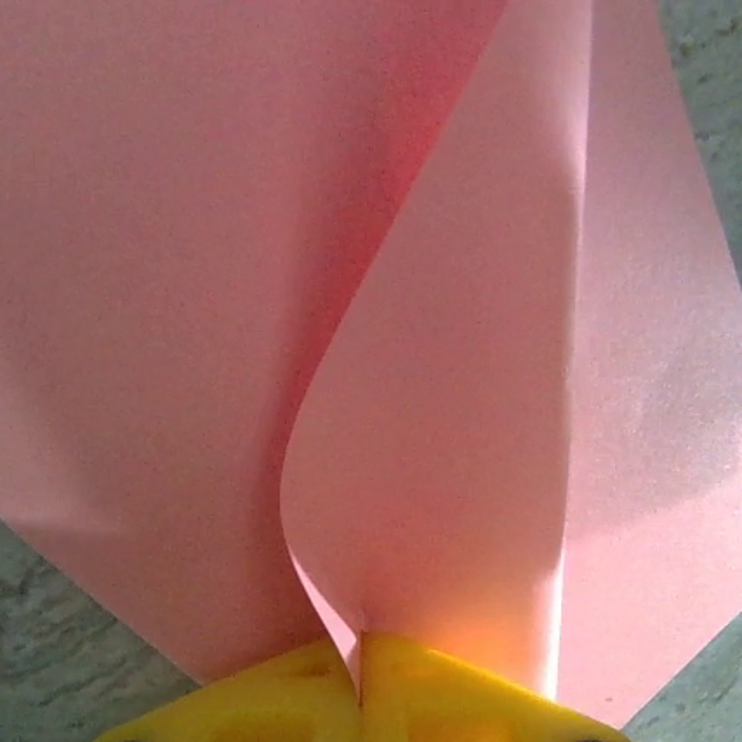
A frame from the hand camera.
Q1. Can you tell me the distance from the gripper's fingers to the paper near [89, 233]?
A1. About 6.5 cm.

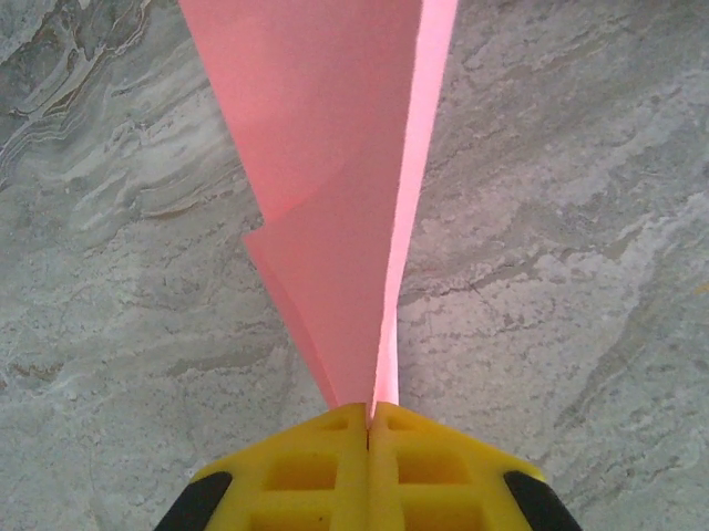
Q2. Can you tell me the distance from the gripper's fingers to the paper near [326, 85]?
A2. About 10.0 cm.

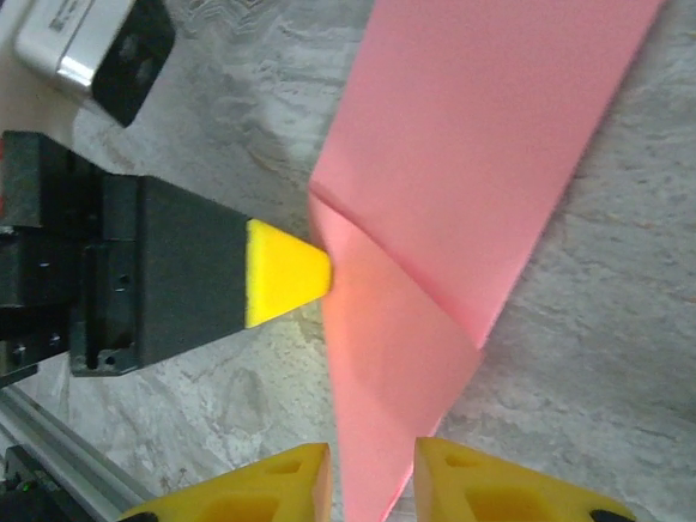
Q3. Can you tell me the distance from the gripper's fingers to the pink sheet near [474, 103]?
A3. About 10.9 cm.

